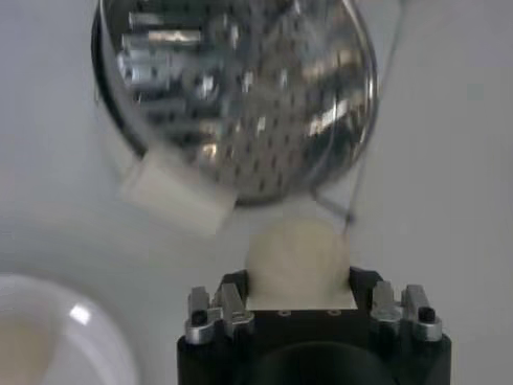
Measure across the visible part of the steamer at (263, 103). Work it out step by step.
Real size ≈ 28.9 cm
Endpoints: (105, 103), (377, 103)
Size in pixels = 377 − 105 = 272 px
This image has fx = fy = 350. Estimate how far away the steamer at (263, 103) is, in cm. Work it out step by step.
Depth = focal length × real size / size in pixels = 350 × 28.9 / 272 = 37.2 cm
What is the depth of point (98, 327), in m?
0.40
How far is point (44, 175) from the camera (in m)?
0.40
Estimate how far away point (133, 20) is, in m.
0.33
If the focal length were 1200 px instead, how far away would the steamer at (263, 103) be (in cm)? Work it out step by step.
Depth = focal length × real size / size in pixels = 1200 × 28.9 / 272 = 127.5 cm
